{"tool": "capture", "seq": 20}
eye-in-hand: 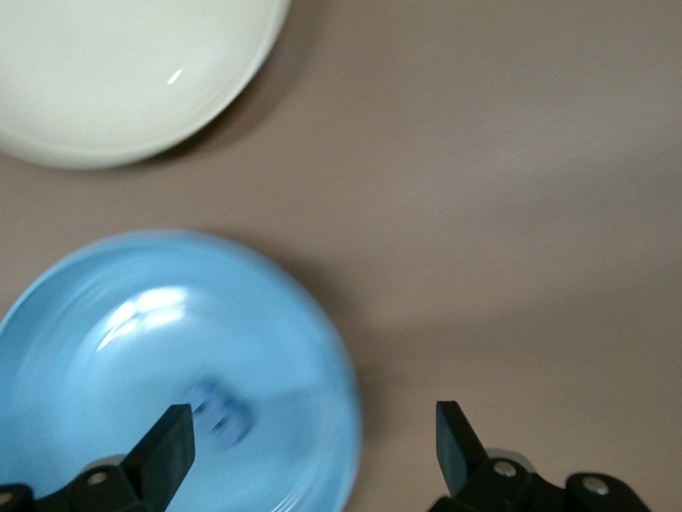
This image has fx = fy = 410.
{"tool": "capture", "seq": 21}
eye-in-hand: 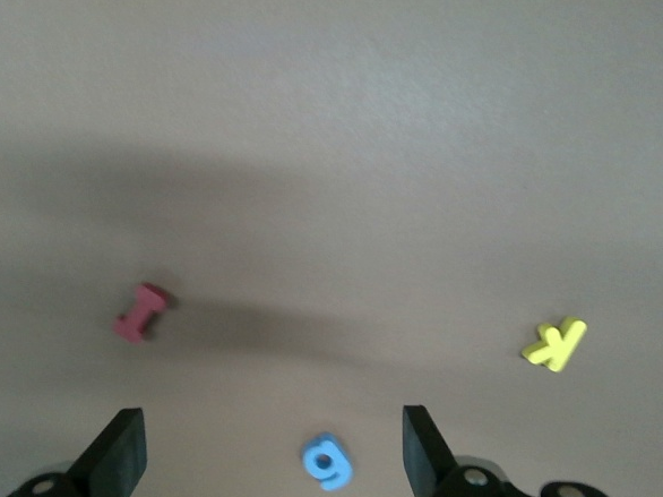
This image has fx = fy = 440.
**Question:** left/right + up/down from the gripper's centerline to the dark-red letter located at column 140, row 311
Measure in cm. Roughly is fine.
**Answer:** left by 8 cm; up by 2 cm

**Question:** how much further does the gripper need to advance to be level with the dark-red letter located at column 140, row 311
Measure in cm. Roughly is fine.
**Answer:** 7 cm

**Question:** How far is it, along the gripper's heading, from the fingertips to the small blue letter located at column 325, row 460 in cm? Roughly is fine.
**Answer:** 9 cm

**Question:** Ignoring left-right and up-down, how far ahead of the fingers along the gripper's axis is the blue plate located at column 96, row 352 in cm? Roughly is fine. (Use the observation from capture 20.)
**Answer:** 6 cm

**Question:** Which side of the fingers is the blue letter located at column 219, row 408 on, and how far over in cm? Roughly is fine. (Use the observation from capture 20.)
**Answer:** left by 6 cm

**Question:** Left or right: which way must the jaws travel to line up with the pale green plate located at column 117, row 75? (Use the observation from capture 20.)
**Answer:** left

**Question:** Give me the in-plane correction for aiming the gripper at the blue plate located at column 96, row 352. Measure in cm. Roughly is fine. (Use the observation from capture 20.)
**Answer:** left by 12 cm; up by 0 cm

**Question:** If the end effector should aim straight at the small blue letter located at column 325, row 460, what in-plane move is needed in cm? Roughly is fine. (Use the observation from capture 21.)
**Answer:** right by 2 cm; down by 8 cm

